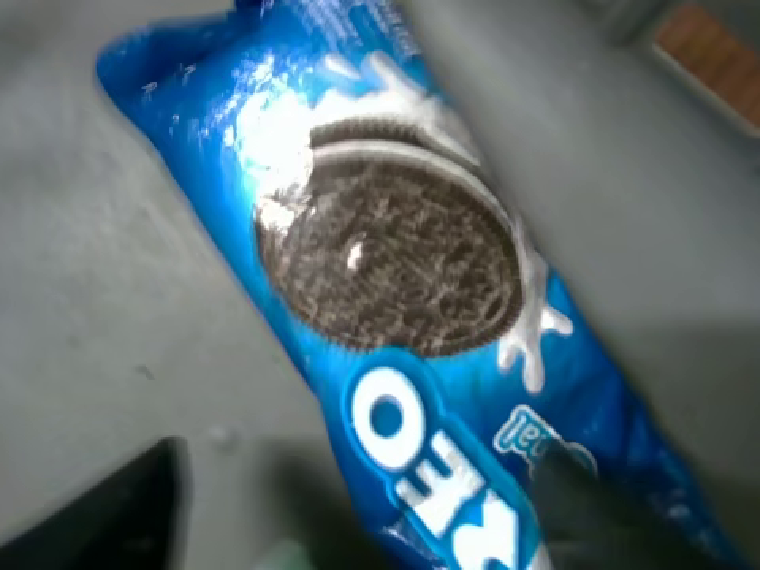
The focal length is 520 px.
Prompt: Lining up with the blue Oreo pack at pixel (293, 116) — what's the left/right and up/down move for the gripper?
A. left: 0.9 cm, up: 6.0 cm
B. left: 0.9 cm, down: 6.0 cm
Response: A

